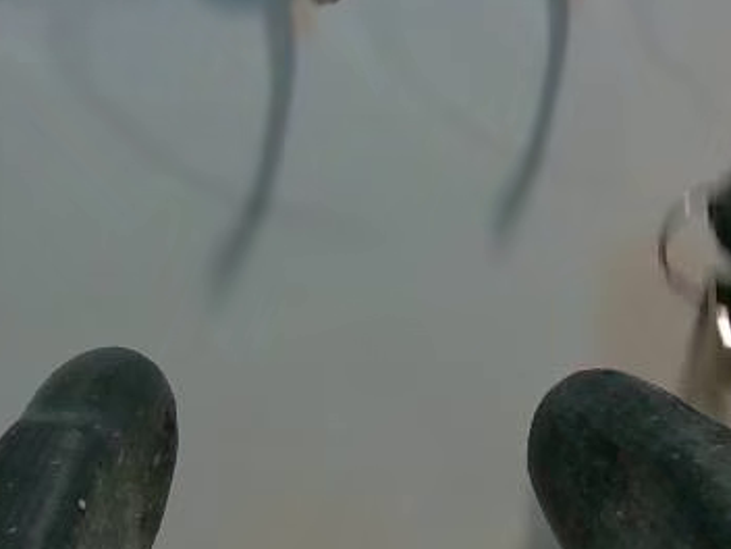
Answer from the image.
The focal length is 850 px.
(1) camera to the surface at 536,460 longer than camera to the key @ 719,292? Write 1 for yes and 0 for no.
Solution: 0
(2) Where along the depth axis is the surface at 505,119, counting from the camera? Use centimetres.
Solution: 18.5cm
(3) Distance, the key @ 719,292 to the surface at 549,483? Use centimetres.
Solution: 13.2cm
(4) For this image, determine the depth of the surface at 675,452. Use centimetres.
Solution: 7.7cm
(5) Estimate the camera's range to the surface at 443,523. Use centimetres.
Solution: 19.3cm
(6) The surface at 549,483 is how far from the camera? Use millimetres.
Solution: 100mm
